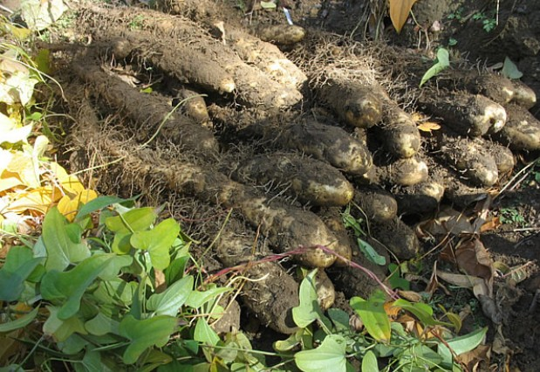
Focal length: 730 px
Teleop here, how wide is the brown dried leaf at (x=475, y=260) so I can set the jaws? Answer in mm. ~49 millimeters.
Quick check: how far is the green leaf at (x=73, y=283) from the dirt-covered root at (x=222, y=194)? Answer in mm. ~320 millimeters.
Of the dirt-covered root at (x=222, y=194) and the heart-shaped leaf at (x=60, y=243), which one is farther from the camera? The dirt-covered root.
